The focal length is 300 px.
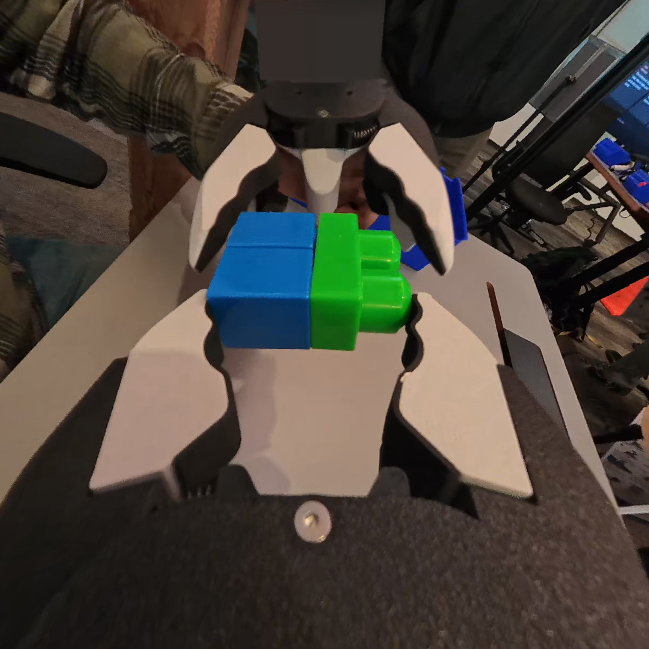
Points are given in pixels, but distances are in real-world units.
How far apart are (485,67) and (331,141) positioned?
53.4cm

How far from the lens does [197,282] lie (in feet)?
1.12

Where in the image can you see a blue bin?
(454, 201)

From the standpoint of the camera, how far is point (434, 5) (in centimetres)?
46.4

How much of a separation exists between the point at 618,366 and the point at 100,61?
2.85 m

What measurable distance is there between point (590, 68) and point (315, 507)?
217.2 cm

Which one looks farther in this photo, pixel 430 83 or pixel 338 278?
pixel 430 83

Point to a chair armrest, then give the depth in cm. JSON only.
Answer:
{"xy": [32, 154], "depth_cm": 38.0}

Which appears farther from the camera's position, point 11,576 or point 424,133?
point 424,133

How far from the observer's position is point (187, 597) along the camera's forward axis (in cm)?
4.2

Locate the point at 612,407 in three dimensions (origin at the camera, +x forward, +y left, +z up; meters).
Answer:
(2.149, -1.954, -0.554)

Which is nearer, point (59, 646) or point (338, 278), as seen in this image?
point (59, 646)

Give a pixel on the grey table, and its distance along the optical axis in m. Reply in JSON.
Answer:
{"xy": [305, 420], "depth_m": 0.322}

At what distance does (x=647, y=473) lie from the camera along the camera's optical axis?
1298 millimetres

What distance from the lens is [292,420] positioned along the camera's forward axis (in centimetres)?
31.5

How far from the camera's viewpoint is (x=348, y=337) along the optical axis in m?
0.12

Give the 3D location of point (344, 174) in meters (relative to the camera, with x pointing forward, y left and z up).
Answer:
(0.211, -0.014, 0.107)

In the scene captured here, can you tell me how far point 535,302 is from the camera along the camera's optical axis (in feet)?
2.34

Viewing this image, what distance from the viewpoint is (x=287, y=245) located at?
0.13 metres

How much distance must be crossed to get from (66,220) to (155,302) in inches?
45.14

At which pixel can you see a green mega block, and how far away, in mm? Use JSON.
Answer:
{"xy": [335, 283], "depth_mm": 112}
